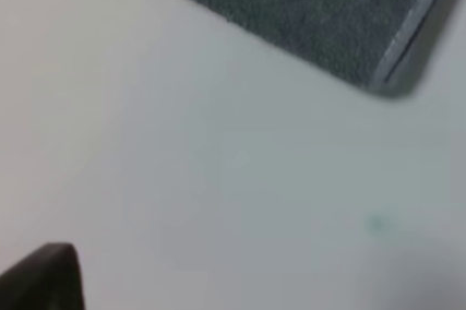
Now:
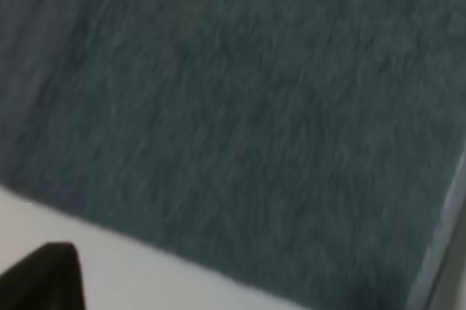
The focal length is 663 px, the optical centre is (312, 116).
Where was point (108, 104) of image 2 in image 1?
out of view
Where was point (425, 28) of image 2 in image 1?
out of view
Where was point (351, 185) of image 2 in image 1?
out of view
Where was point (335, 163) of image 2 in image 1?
out of view
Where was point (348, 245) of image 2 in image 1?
[342, 2]
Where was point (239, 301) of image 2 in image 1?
[237, 47]
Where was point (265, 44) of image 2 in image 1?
out of view
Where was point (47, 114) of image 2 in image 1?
out of view
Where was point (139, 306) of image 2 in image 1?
[147, 39]
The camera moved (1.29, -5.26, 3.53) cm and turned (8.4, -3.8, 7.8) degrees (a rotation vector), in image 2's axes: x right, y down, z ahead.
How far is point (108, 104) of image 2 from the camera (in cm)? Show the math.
Match in image 1: out of view, so can't triangulate
Depth ≈ 23.2 cm
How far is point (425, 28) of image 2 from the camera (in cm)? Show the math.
Match in image 1: out of view, so can't triangulate
Depth ≈ 22.1 cm
